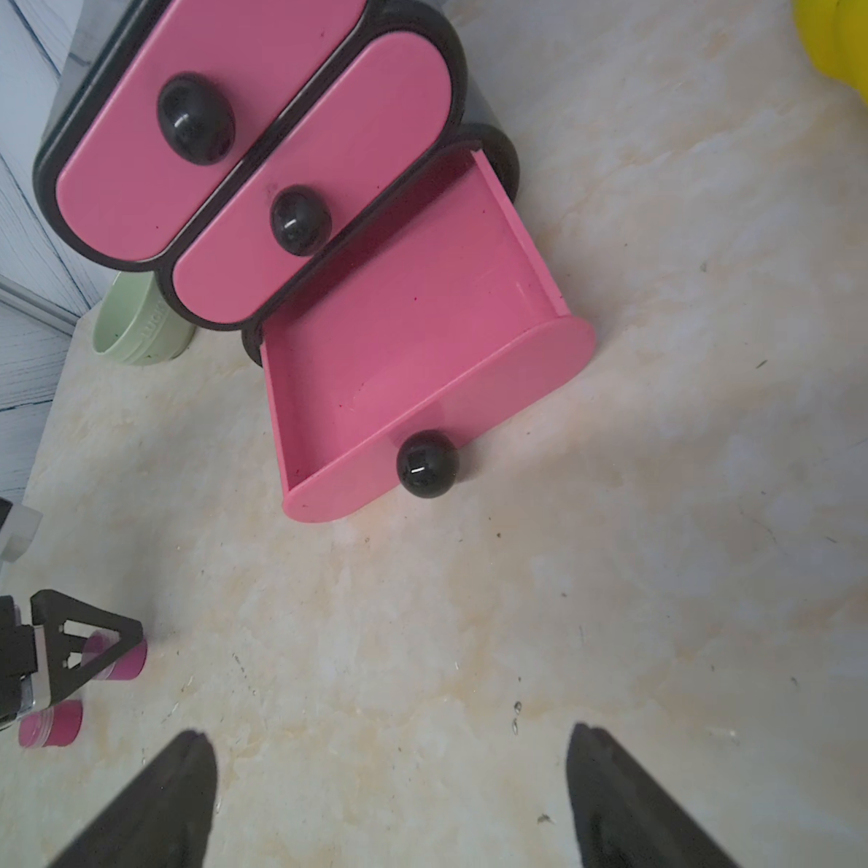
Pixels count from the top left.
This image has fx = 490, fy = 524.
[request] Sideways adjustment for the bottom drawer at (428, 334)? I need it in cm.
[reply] Best guess: 1.7 cm right.
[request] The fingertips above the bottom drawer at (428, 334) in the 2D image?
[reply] No.
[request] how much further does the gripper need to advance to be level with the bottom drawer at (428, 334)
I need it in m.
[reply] I'd say 0.209 m.
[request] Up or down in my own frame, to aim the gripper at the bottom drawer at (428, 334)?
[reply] It's up.
